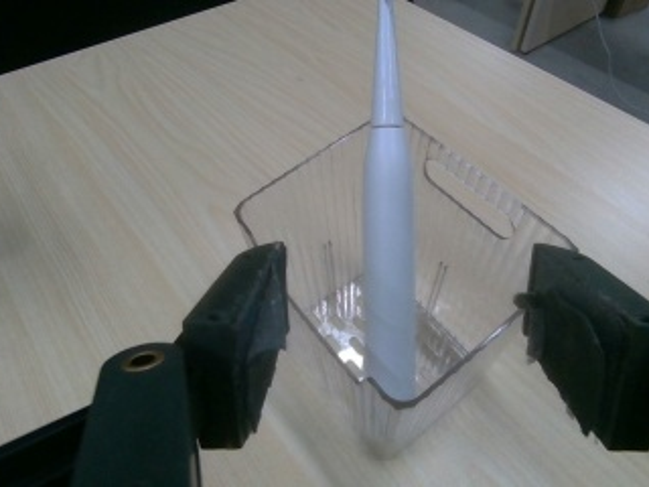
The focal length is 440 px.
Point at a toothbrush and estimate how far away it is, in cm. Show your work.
Pixel: (390, 199)
Edges: (364, 199), (412, 199)
Span in the image = 412 - 364 = 48 px
Physical span: about 2.2 cm
Distance = focal length * physical span / span in the image = 440 * 2.2 / 48 = 20.2 cm
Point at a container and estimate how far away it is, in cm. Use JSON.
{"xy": [479, 230], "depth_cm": 19.9}
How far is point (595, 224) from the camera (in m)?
0.32
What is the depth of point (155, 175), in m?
0.34
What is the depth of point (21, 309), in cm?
27.1
